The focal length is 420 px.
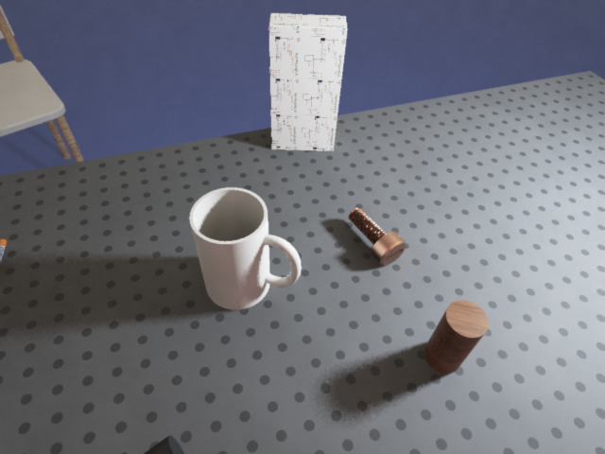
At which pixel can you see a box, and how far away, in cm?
[305,79], 54.4 cm

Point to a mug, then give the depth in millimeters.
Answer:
(240, 259), 386 millimeters

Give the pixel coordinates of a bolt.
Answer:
[382, 241]

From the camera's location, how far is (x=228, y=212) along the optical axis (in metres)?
0.43

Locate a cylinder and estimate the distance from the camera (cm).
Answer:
(456, 336), 36.2 cm

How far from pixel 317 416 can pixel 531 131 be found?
0.57m

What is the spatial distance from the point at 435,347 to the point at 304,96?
0.35 m

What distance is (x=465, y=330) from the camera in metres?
0.36

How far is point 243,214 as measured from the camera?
0.43 meters

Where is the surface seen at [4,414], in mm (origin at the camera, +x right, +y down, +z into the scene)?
(-262, 165, 372)

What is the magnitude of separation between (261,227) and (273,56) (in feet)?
0.83

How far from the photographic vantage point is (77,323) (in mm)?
432

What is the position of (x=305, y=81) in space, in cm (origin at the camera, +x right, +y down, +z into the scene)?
(0.4, -18.7, 54.6)

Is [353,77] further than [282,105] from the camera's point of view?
Yes

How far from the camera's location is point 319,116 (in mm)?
585

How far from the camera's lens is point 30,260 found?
48.1 centimetres

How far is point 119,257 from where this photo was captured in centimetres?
48.9

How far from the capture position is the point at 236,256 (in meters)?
0.38

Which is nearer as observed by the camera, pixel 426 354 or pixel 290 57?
pixel 426 354

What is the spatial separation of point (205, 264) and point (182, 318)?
78mm

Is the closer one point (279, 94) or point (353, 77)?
point (279, 94)
